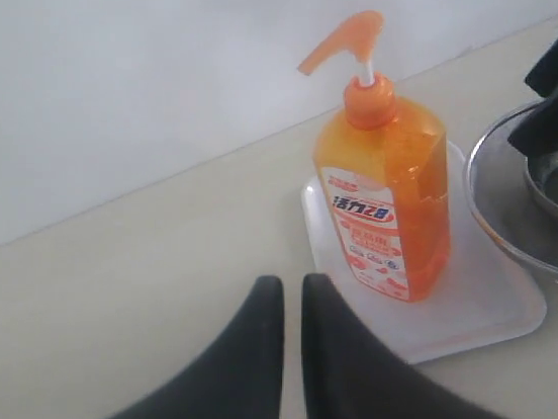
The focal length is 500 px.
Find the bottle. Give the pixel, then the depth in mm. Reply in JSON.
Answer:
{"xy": [384, 200], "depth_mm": 361}

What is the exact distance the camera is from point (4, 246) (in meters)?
0.715

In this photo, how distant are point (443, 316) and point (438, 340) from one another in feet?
0.084

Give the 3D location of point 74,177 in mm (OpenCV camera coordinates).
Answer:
(-269, -42, 664)

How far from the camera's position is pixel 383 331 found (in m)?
0.482

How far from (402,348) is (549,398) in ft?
0.401

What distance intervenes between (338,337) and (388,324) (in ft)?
1.388

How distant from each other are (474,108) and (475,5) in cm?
13.7

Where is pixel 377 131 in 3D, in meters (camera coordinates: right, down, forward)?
(0.071, -0.056, 0.354)

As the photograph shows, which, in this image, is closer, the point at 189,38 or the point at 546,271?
the point at 546,271

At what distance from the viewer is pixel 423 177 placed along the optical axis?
1.181ft

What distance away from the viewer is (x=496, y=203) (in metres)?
0.488

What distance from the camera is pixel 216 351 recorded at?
81mm

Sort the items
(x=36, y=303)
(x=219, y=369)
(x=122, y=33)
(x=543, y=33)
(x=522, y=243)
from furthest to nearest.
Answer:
(x=543, y=33)
(x=36, y=303)
(x=122, y=33)
(x=522, y=243)
(x=219, y=369)

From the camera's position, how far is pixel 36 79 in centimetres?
55.7

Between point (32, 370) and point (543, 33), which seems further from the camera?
point (543, 33)

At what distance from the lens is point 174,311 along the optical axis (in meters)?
0.565

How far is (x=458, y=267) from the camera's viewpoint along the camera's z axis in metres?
0.504

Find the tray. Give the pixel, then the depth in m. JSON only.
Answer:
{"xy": [475, 305], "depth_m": 0.474}
